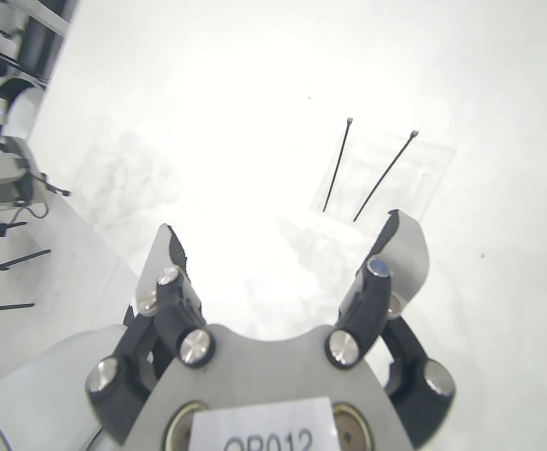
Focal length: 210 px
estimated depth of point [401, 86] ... 20.2 cm
